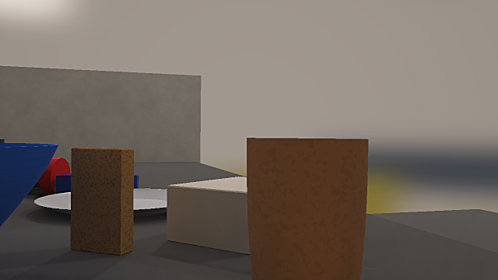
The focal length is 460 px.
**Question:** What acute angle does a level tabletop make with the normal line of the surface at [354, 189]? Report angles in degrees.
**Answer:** 2

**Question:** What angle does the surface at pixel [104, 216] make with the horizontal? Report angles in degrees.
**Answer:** 90

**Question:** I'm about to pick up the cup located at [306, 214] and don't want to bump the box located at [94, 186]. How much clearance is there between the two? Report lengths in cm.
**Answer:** 9.5

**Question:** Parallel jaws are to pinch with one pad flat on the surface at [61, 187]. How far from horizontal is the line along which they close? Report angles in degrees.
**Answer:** 0

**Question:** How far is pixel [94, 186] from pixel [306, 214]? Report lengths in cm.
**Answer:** 15.7

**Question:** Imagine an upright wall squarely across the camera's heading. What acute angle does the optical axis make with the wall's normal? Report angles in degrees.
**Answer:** 0

